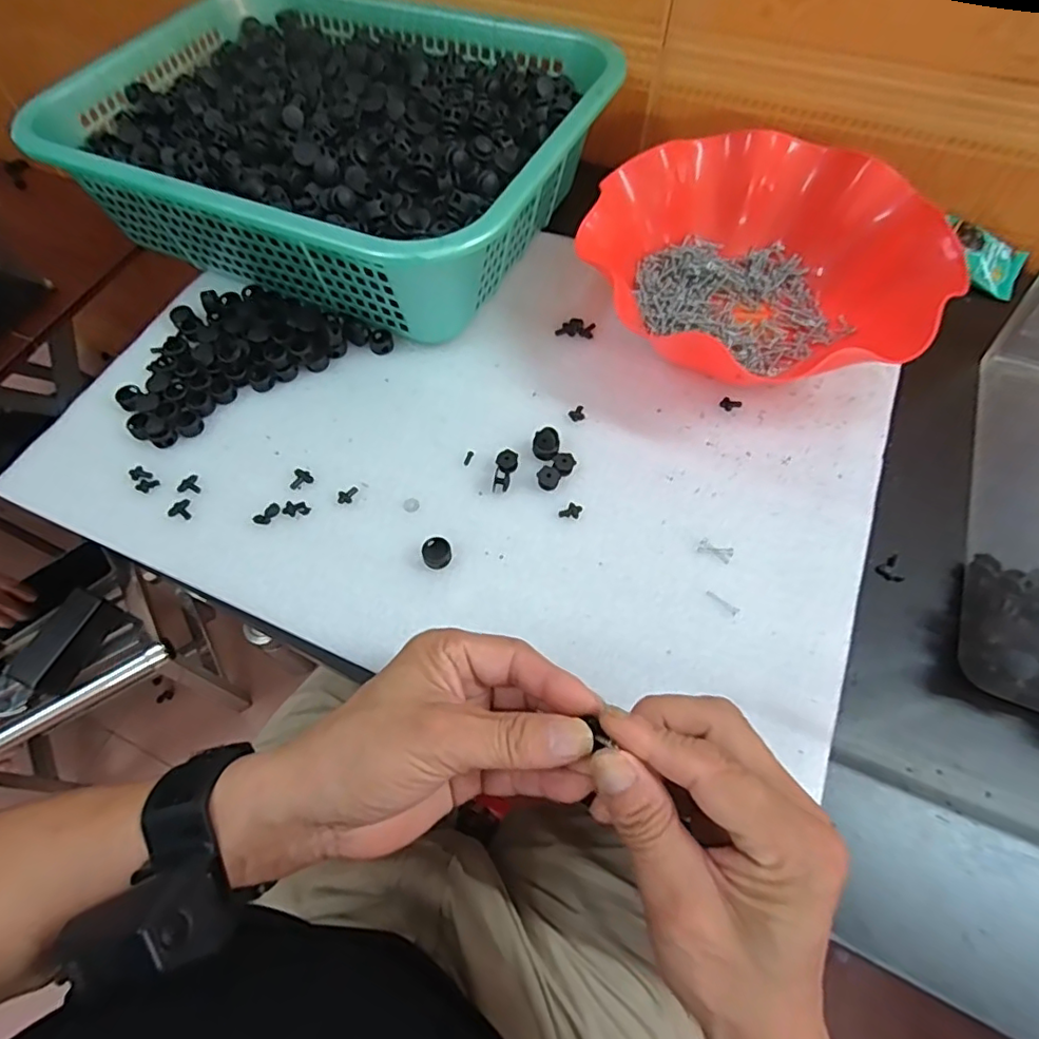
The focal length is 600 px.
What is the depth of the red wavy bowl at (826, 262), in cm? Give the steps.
Opposite edges: (592, 267), (945, 215)
Physical size ≈ 24.7 cm
Apparent size = √((945 − 592)² + (267 − 215)²) = 357 px
Depth = focal length × physical size ÷ apparent size = 600 × 24.7 ÷ 357 = 41.5 cm
